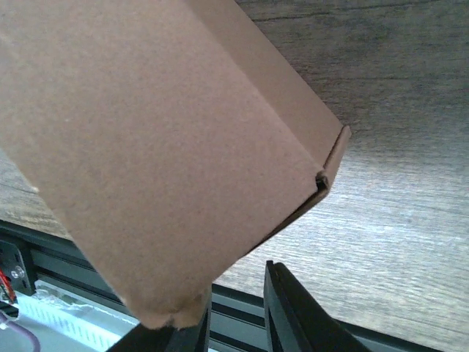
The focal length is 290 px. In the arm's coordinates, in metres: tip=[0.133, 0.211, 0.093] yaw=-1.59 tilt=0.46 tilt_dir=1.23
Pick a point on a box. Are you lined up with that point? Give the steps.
Box: at (170, 137)
Spot straight below the gripper: (299, 196)
Offset right in the image ≈ -0.007 m
Offset up in the image ≈ 0.050 m
Image right, in the arm's axes = (cos(yaw), sin(yaw)) = (cos(-1.59), sin(-1.59)) = (-0.019, -1.000)
Image up, in the arm's axes = (-sin(yaw), cos(yaw)) = (1.000, -0.019)
Move = offset right × image right + offset up × image up = -0.007 × (-0.019, -1.000) + 0.050 × (1.000, -0.019) = (0.050, 0.006) m
Target = tip + move = (0.133, 0.211) + (0.050, 0.006) = (0.183, 0.217) m
Length of the move = √(0.050² + 0.006²) = 0.050 m
Lined up (within 0.02 m)? 0.050 ≥ 0.02, so no
